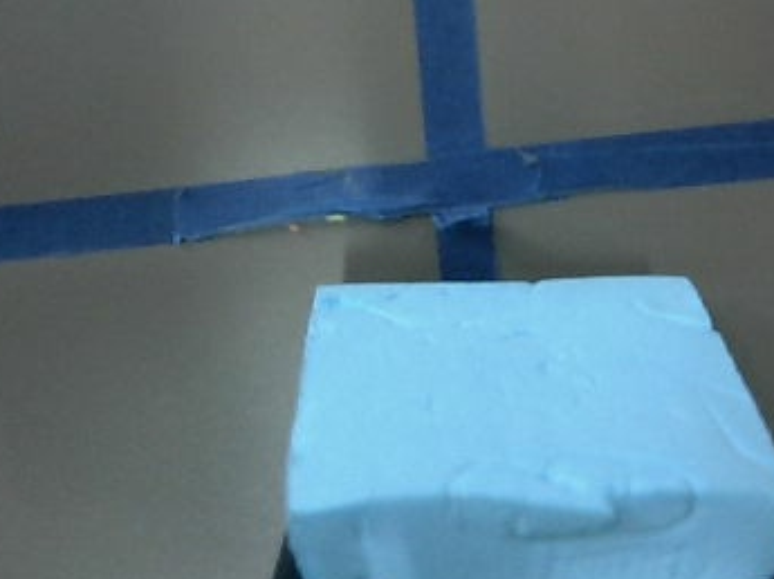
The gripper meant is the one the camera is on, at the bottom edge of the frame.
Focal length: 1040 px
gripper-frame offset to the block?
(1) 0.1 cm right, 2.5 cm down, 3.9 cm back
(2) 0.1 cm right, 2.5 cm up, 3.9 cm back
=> 2
